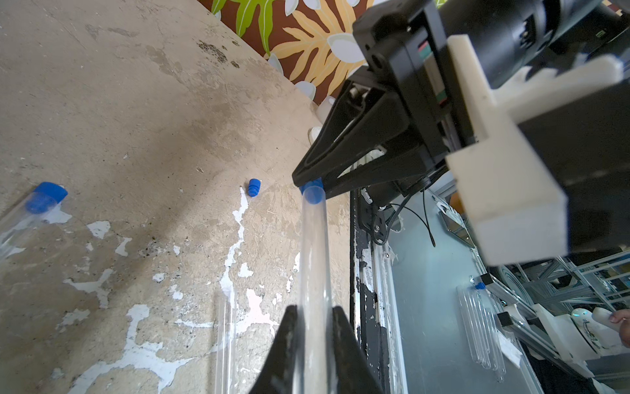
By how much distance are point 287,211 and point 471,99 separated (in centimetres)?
26.8

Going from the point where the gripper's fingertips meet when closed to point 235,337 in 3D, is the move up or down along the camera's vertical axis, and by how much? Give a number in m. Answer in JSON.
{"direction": "down", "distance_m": 0.071}

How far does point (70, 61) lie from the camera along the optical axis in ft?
0.803

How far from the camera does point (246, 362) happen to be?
0.196 m

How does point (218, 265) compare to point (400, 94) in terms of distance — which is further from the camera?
point (218, 265)

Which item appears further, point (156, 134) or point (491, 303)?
point (491, 303)

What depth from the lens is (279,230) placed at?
300 mm

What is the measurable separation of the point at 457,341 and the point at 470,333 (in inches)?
2.60

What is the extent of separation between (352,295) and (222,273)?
0.612 feet

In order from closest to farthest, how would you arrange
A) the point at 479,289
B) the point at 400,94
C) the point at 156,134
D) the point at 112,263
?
the point at 400,94 → the point at 112,263 → the point at 156,134 → the point at 479,289

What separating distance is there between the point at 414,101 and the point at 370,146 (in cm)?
2.9

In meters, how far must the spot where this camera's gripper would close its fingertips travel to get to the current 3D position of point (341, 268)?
0.249

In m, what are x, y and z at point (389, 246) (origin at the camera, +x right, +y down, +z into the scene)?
(0.154, 0.098, 0.447)

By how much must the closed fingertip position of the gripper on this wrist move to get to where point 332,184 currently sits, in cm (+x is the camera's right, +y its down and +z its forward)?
(1.3, -5.7, 5.9)

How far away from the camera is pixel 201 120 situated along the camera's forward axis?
0.319m

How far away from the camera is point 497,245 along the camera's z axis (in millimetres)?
67

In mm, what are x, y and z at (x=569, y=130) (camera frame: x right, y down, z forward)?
(68, -16, 58)

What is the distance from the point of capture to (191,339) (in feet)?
0.593

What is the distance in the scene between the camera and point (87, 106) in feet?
0.755

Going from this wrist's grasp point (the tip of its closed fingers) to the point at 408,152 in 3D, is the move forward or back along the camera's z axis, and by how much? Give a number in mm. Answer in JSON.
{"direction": "forward", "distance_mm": 35}

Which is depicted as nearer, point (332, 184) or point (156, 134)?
point (332, 184)

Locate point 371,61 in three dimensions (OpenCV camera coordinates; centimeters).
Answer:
(3.1, -6.6, 11.8)

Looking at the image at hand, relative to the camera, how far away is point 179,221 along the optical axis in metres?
0.225

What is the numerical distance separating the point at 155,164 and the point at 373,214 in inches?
14.87

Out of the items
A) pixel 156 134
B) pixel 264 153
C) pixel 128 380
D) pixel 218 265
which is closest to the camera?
pixel 128 380

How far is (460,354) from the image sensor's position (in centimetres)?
39.6

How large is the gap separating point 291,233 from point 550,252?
10.57 inches
